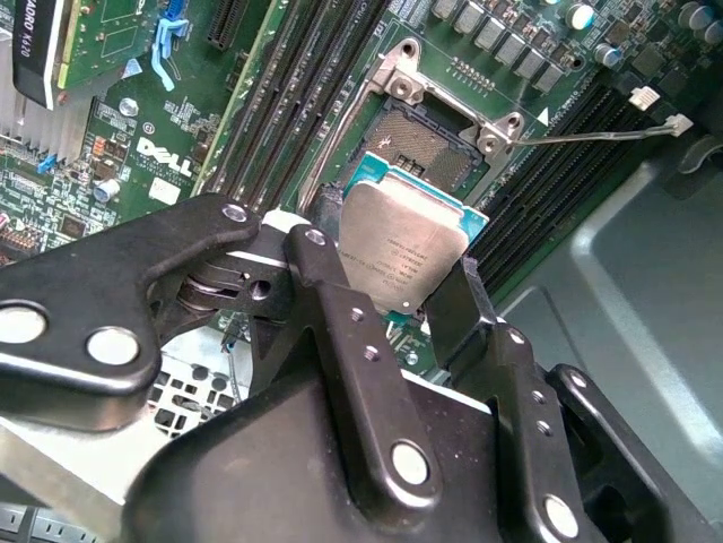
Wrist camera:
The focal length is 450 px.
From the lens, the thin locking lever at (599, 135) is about eighteen centimetres away.
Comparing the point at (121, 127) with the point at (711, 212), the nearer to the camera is the point at (711, 212).
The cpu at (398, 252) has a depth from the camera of fifteen centimetres.
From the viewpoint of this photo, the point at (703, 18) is seventeen centimetres away.
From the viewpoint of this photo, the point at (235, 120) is nineteen centimetres away.
